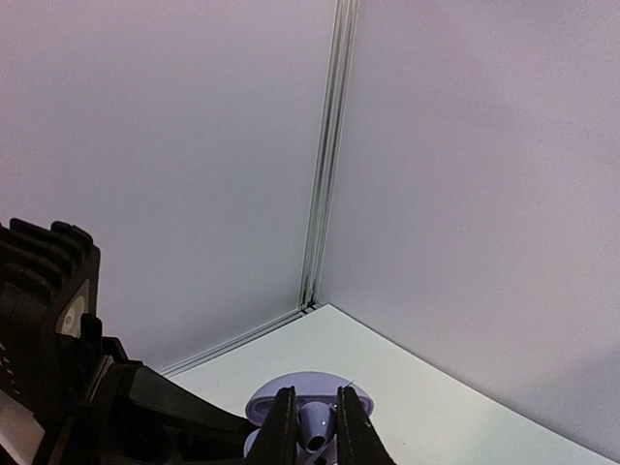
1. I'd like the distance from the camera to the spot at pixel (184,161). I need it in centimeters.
48.6 cm.
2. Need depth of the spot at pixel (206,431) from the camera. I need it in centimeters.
11.0 cm.
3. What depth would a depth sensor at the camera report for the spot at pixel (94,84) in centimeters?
34.0 cm.
